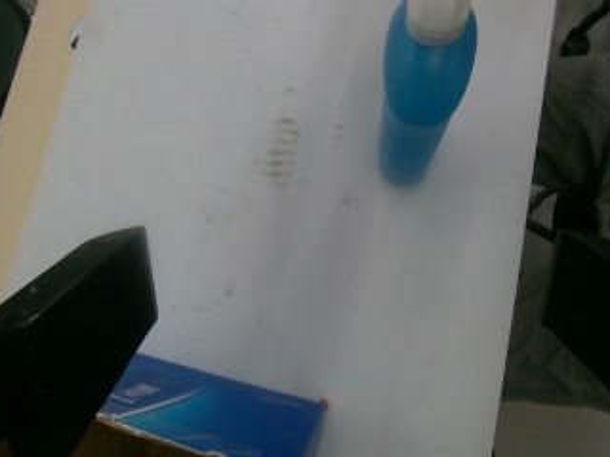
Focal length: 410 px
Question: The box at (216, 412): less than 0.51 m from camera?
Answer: Yes

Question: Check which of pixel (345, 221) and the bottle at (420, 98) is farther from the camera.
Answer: pixel (345, 221)

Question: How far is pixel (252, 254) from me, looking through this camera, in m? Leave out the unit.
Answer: 0.404

